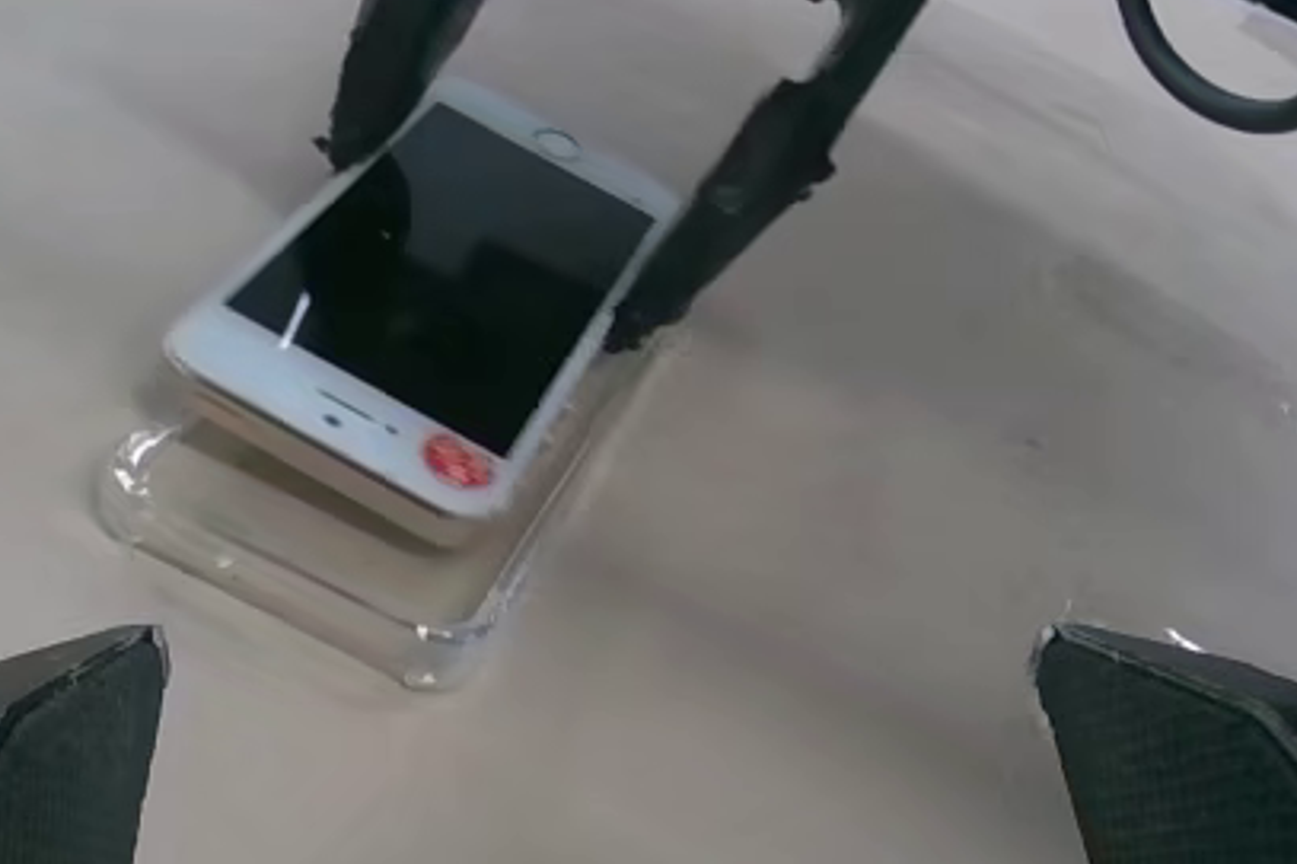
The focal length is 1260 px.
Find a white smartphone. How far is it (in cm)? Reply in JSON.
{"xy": [406, 342], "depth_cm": 20.2}
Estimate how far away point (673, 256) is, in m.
0.218
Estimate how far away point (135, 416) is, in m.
0.184
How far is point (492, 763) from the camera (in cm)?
16.2
